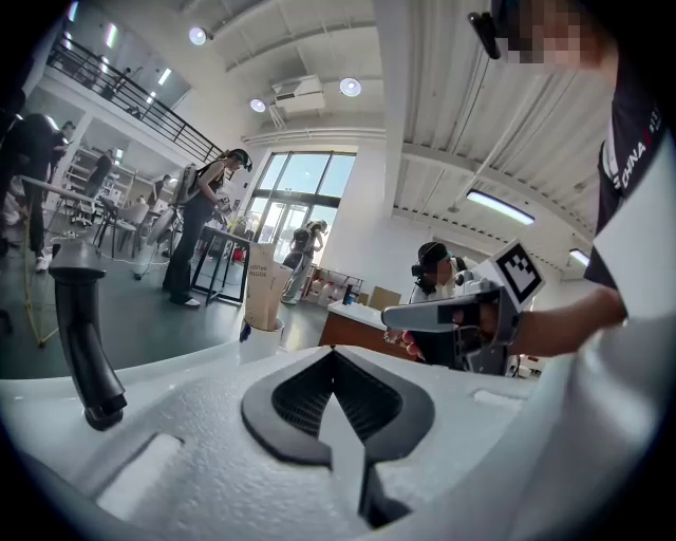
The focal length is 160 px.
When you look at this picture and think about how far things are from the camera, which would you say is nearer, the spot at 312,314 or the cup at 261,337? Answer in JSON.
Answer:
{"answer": "cup at 261,337"}
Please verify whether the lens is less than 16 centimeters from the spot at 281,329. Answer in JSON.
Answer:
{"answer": false}
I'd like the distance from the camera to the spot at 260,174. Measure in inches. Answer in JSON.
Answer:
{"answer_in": 201.8}
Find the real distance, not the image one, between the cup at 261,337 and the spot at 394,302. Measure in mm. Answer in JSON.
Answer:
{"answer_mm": 3503}
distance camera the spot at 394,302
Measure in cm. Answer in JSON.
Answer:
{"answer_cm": 336.1}
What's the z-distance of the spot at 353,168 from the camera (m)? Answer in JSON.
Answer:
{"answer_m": 3.918}
